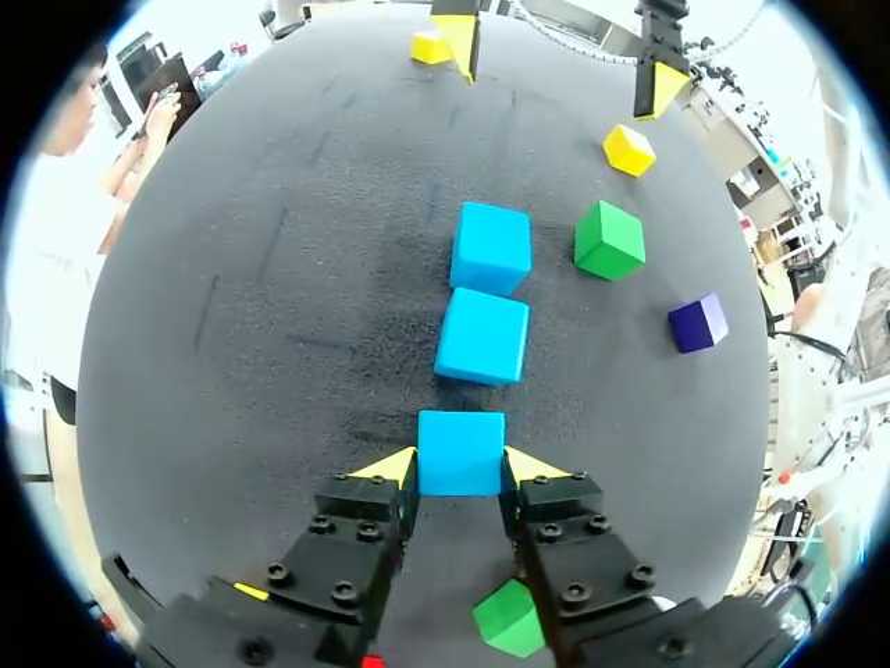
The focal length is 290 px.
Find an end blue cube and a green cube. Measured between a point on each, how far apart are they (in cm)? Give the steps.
End blue cube: pixel (460, 448), depth ≈ 9.5 cm
Green cube: pixel (609, 240), depth ≈ 12.8 cm
Difference across the image ≈ 11.5 cm
Depth difference = 12.8 − 9.5 = 3.3 cm
Straight-line distance = √(difference across the image² + depth difference²) = √(11.5² + 3.3²) = 12.0 cm
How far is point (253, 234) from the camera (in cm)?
12.9
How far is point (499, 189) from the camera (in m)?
0.16
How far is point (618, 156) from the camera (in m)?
0.18
